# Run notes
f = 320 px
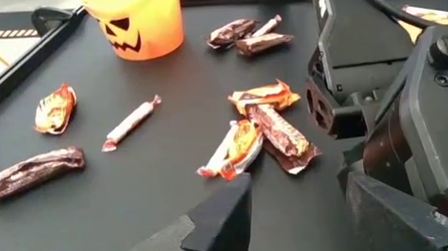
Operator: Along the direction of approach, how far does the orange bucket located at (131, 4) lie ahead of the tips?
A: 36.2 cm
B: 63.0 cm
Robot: A
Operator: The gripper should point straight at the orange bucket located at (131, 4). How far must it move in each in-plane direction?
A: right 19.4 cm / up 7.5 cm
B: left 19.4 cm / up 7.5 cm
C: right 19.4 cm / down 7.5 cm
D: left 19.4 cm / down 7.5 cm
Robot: B
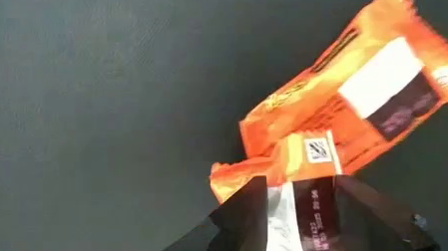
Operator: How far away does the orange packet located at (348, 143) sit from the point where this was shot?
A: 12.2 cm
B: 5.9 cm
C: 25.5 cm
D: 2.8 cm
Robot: A
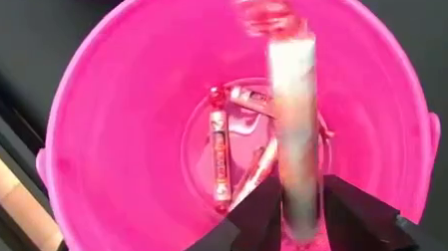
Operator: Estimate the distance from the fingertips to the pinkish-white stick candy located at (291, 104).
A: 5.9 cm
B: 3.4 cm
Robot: B
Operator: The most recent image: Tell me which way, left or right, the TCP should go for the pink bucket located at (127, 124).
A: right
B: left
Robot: B
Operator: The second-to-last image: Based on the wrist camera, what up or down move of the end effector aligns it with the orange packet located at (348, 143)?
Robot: up 1.1 cm
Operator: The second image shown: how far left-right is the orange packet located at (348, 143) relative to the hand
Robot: right 2.0 cm
